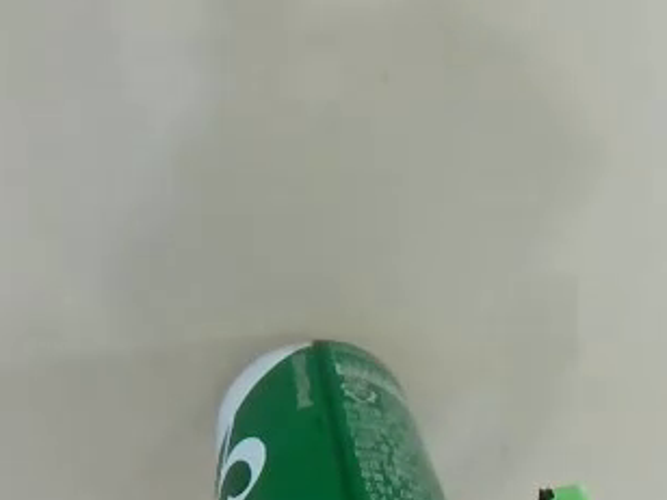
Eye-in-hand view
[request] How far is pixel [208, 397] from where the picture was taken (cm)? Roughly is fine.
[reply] 21 centimeters.
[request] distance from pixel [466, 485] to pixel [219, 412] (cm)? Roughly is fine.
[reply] 8 centimeters.
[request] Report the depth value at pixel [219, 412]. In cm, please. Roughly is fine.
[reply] 21 centimeters.
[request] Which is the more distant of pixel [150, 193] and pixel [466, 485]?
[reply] Pixel [466, 485].
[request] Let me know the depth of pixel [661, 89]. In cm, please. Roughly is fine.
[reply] 20 centimeters.
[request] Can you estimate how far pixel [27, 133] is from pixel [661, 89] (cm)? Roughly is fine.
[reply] 17 centimeters.
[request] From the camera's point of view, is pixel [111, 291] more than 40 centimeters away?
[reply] Nope.
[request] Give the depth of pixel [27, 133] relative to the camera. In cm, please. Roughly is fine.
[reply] 18 centimeters.
